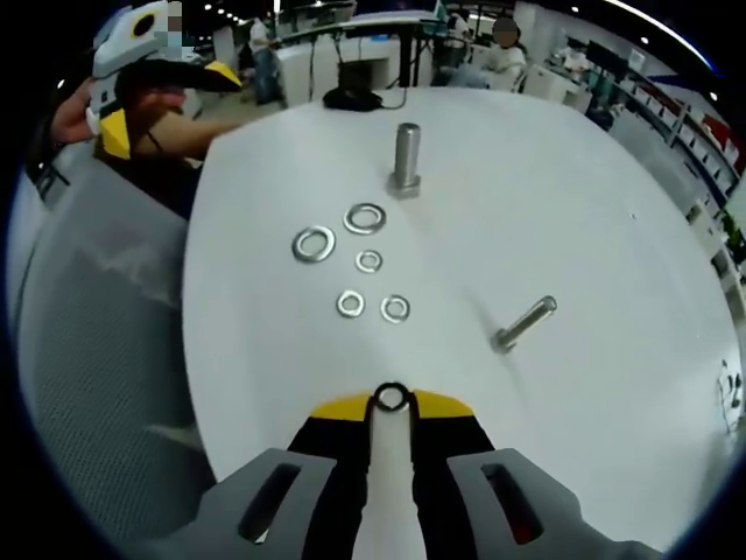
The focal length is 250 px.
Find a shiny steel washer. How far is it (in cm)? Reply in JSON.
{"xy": [361, 209], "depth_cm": 21.2}
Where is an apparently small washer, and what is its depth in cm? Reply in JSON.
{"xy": [394, 300], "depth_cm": 16.9}
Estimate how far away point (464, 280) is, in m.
0.18
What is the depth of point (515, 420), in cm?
12.5
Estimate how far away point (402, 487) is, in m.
0.11
